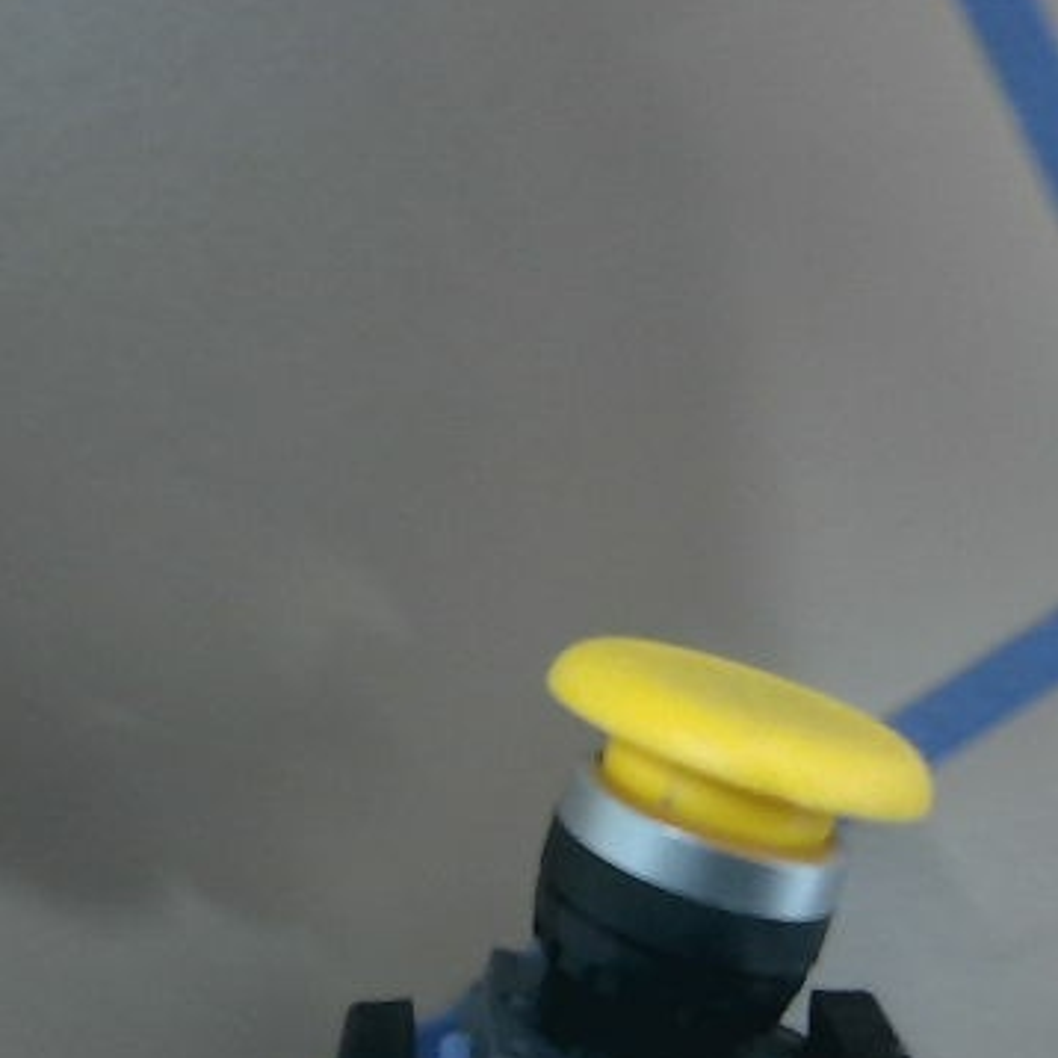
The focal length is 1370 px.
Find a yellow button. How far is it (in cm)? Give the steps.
Location: (746, 758)
Endpoints: (551, 684), (907, 821)
Apparent size = sqrt((907 - 551)**2 + (821 - 684)**2) = 381 px
True size ~ 3.5 cm
Distance from the camera = focal length * true size / apparent size = 1370 * 3.5 / 381 = 12.6 cm
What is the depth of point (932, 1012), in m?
0.199
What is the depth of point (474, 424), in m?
0.176
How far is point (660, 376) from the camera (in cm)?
17.8
